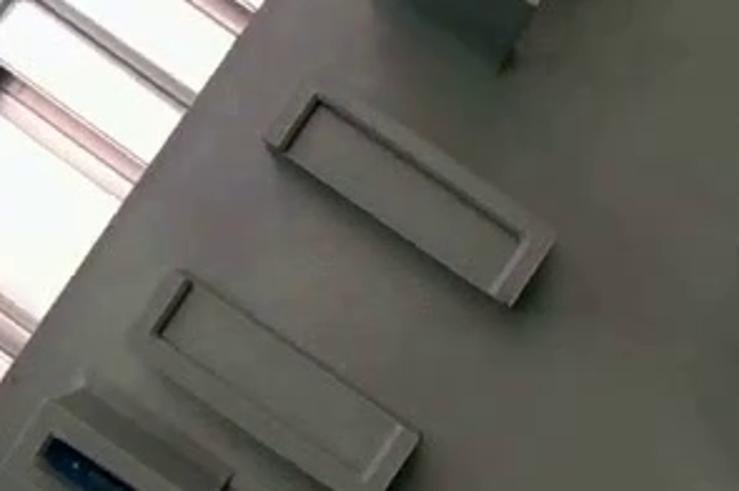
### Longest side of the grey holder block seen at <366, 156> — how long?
About 5.6cm.

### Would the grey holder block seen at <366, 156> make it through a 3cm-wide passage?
Yes.

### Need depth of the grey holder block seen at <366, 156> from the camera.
About 19.1cm.

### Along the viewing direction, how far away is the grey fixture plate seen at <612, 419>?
About 20.1cm.

